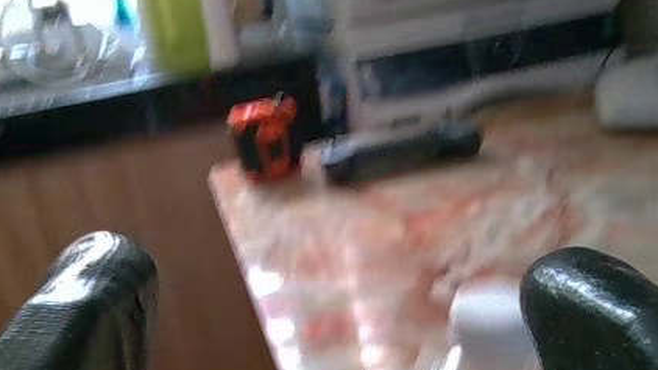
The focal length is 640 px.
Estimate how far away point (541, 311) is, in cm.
9.7
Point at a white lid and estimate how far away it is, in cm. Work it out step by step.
Pixel: (488, 328)
Endpoints: (476, 284), (499, 365)
Apparent size = √((499 − 476)² + (365 − 284)²) = 84 px
True size ≈ 3.0 cm
Distance = focal length × true size ÷ apparent size = 640 × 3.0 ÷ 84 = 22.9 cm
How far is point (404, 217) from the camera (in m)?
0.66
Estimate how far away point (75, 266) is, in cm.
8.8
